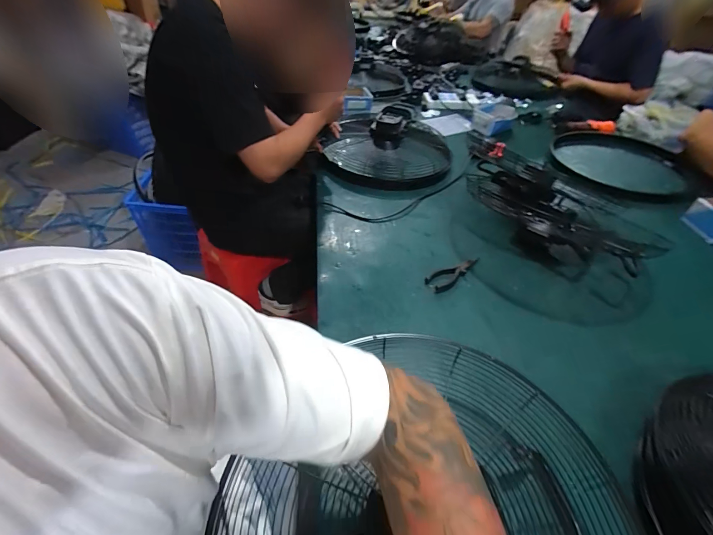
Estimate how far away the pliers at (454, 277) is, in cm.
73.3
